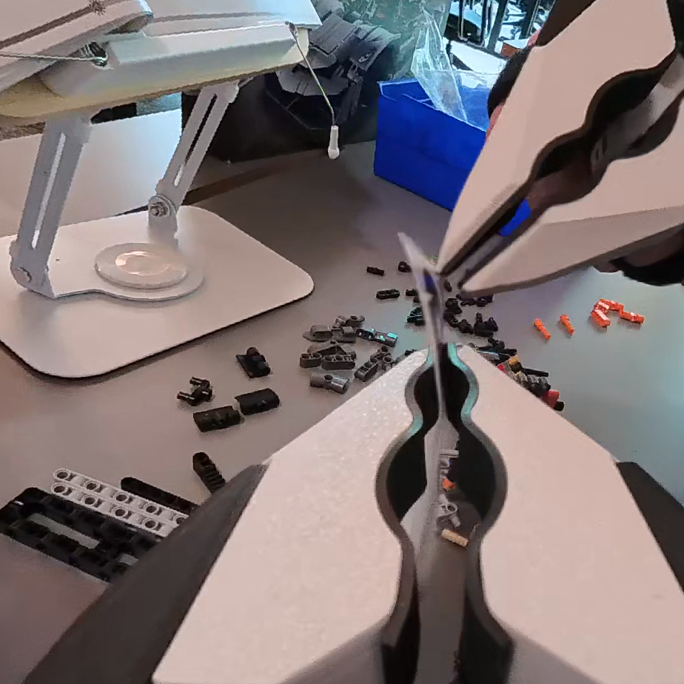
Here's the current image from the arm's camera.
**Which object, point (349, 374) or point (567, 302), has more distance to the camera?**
point (567, 302)

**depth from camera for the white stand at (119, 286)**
467 mm

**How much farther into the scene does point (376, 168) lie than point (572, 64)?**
612 mm

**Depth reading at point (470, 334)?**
513 mm

